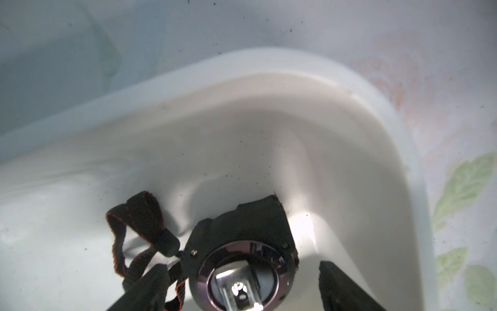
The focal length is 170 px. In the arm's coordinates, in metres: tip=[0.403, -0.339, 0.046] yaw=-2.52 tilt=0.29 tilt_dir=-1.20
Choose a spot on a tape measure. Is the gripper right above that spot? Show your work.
Tape measure: pixel (242, 242)
Spot straight below the gripper: (243, 265)
Gap right in the image ≈ 0.000 m
Gap up in the image ≈ 0.015 m
Image right, in the arm's axes = (cos(yaw), sin(yaw)) = (cos(-2.52), sin(-2.52)) = (-0.813, -0.582)
Image up, in the arm's axes = (-sin(yaw), cos(yaw)) = (0.582, -0.813)
Move = gap right × image right + gap up × image up = 0.000 × (-0.813, -0.582) + 0.015 × (0.582, -0.813) = (0.009, -0.012) m
New position = tip + move = (0.403, -0.339) + (0.009, -0.012) = (0.412, -0.351) m
Length of the move = √(0.009² + (-0.012)²) = 0.015 m
Lined up (within 0.02 m)? 0.015 < 0.02, so yes
